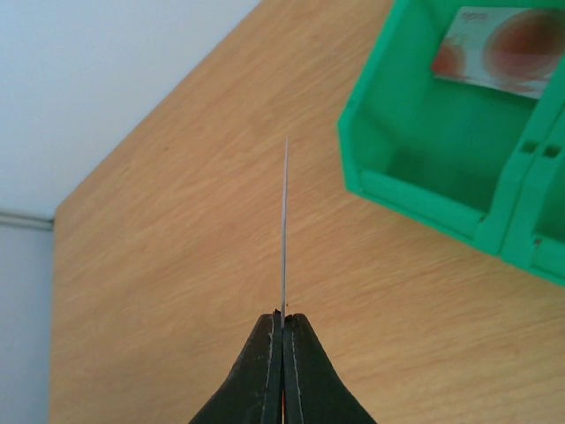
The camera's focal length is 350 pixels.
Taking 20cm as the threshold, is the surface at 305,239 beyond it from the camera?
yes
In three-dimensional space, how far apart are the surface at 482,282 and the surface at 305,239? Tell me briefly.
A straight line from the surface at 482,282 to the surface at 305,239 would be 15cm long.
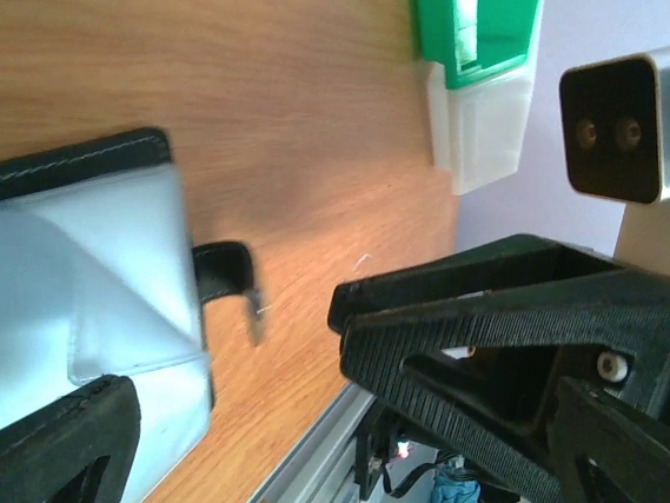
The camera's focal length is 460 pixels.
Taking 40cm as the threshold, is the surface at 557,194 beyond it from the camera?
yes
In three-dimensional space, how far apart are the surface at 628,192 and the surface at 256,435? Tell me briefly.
A straight line from the surface at 628,192 to the surface at 256,435 would be 18cm long.
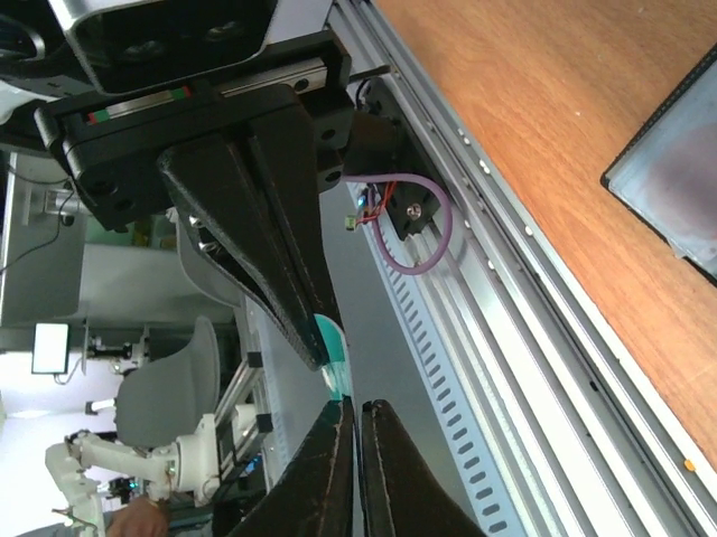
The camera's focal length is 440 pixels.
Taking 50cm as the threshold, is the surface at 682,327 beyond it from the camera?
no
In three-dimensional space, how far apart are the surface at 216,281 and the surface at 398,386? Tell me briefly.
A straight line from the surface at 216,281 to the surface at 398,386 would be 65cm long.
